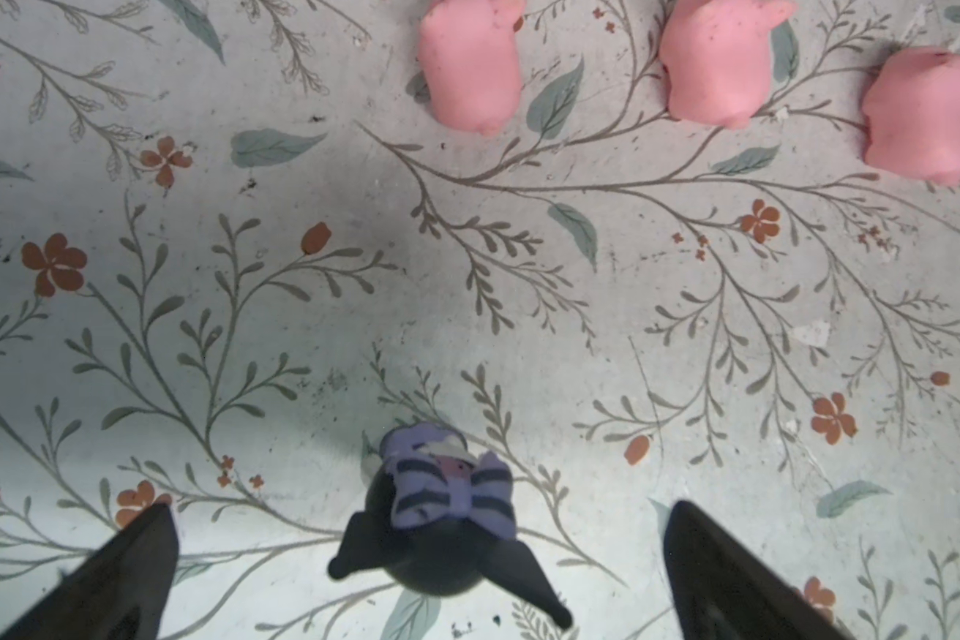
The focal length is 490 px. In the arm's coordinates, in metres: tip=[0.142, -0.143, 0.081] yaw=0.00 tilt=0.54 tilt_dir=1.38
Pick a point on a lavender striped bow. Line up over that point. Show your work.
Lavender striped bow: at (446, 496)
Spot straight below the gripper: (406, 496)
Gap right in the image ≈ 0.010 m
Gap up in the image ≈ -0.001 m
Image right, in the arm's axes = (cos(yaw), sin(yaw)) = (cos(0.00), sin(0.00)) = (1.000, 0.000)
Image up, in the arm's axes = (-sin(yaw), cos(yaw)) = (0.000, 1.000)
Move = gap right * image right + gap up * image up = 0.010 * (1.000, 0.000) + (-0.001) * (0.000, 1.000) = (0.010, -0.001) m
Target = tip + move = (0.142, -0.143) + (0.010, -0.001) = (0.152, -0.144) m
Distance to move = sqrt(0.010^2 + (-0.001)^2) = 0.010 m
Lined up already (within 0.02 m)? 0.010 < 0.02, so yes
